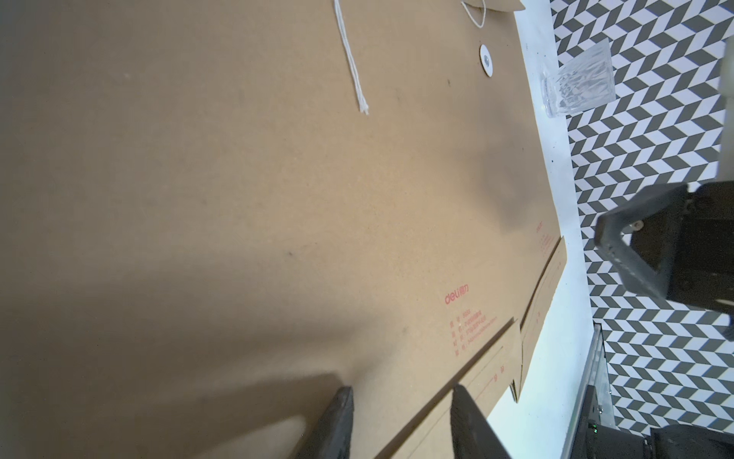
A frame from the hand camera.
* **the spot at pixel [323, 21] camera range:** 0.109 m
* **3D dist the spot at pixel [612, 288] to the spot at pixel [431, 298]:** 0.625 m
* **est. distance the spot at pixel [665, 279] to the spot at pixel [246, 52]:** 0.248 m
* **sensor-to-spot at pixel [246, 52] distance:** 0.086 m
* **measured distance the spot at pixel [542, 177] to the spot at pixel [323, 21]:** 0.326 m
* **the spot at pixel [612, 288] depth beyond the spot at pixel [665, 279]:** 0.400 m
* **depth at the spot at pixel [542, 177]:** 0.341 m
